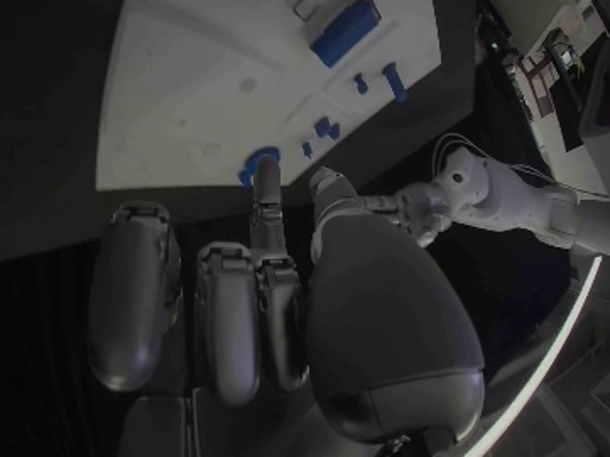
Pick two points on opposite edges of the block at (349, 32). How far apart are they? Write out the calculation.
True size ≈ 2.5 cm
Endpoints: (336, 18), (357, 41)
Apparent size = sqrt((357 - 336)^2 + (41 - 18)^2) = 31 px
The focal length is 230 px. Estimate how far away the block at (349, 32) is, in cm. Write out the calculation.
Distance = focal length * true size / apparent size = 230 * 2.5 / 31 = 18.5 cm
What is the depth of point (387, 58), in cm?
27.4
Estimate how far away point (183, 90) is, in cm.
18.8
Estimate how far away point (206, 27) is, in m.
0.149
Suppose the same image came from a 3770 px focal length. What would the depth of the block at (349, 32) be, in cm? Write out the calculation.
Distance = focal length * true size / apparent size = 3770 * 2.5 / 31 = 304.0 cm
